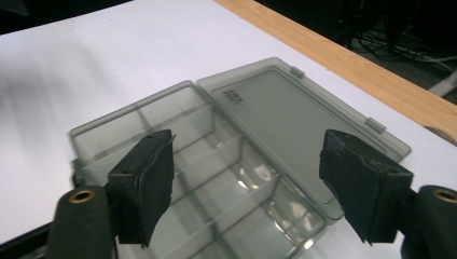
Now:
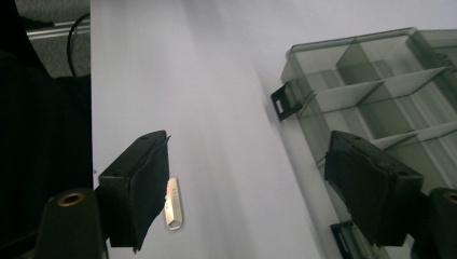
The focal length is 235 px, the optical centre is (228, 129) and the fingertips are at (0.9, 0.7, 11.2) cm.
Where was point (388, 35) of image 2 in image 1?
[168, 92]
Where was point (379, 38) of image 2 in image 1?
[160, 97]
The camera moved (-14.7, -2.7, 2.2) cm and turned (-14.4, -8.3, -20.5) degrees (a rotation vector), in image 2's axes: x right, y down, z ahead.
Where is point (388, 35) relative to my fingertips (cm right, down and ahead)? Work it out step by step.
Same point in image 1: (168, 92)
Lens distortion: small
Without the rotation = (168, 92) rotated by (14.4, 8.3, 20.5) degrees = (228, 16)
Shift in x = 228 − 388 = -160 px
Pixels from centre = 228 − 228 = 0 px
Depth = (focal length × move right − pixels from centre × move ahead) / shift = (235 × (-14.7) − 0 × 2.2) / (-160) = (-3454.5 − 0) / (-160) = -3454.5 / (-160) = 21.6 cm
Right of the camera ≈ 14.9 cm
Down from the camera ≈ -8.8 cm
Offset = (right, down, depth) − fingertips = (14.9, -8.8, 21.6) − (0.9, 0.7, 11.2) = (14.0, -9.5, 10.4) cm
Between the fingers? no
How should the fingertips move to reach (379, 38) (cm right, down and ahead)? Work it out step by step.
Same point in image 1: (160, 97)
Lens distortion: small
Without the rotation = (160, 97) rotated by (14.4, 8.3, 20.5) degrees = (218, 19)
Shift in x = 218 − 379 = -161 px
Pixels from centre = 218 − 228 = -10 px
Depth = (focal length × move right − pixels from centre × move ahead) / shift = (235 × (-14.7) − (-10) × 2.2) / (-161) = (-3454.5 − (-22)) / (-161) = -3432.5 / (-161) = 21.3 cm
Right of the camera ≈ 13.9 cm
Down from the camera ≈ -8.3 cm
Offset = (right, down, depth) − fingertips = (13.9, -8.3, 21.3) − (0.9, 0.7, 11.2) = (13.0, -9.0, 10.1) cm
Between the fingers? no
